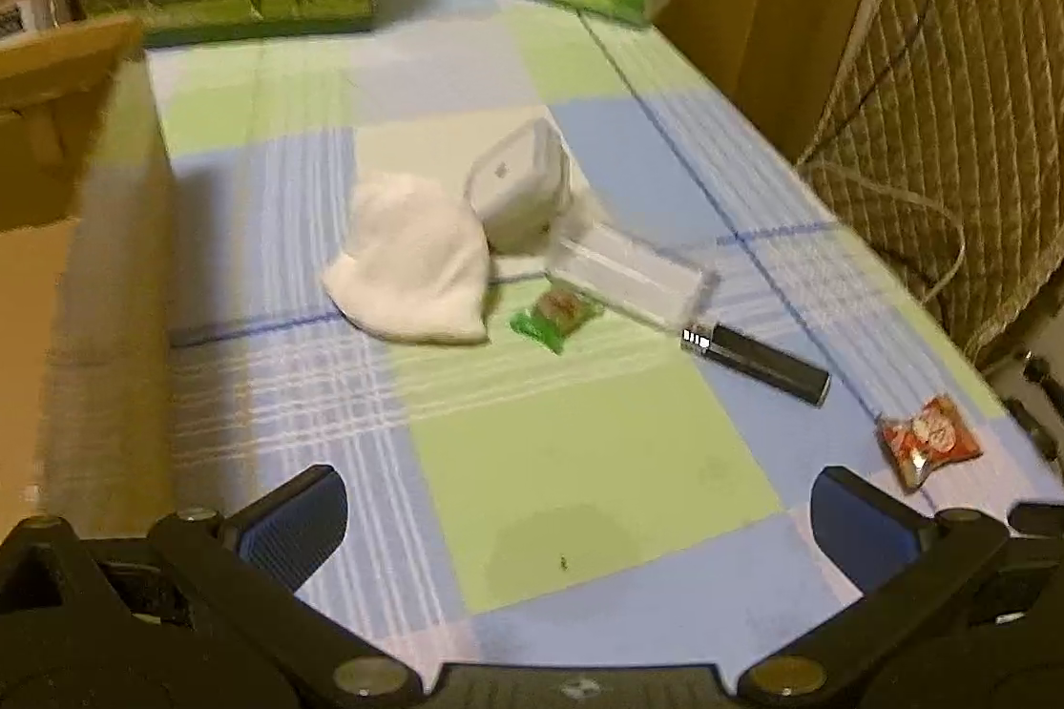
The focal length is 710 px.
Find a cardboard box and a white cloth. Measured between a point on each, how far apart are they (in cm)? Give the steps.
Cardboard box: pixel (3, 185), depth ≈ 33.7 cm
White cloth: pixel (410, 272), depth ≈ 35.0 cm
Difference in the image plane ≈ 28.6 cm
Depth difference = 35.0 - 33.7 = 1.3 cm
Distance = √(difference in the image plane² + depth difference²) = √(28.6² + 1.3²) = 28.6 cm
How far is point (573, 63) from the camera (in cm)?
57.4
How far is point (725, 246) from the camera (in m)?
0.433
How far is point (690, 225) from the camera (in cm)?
44.3
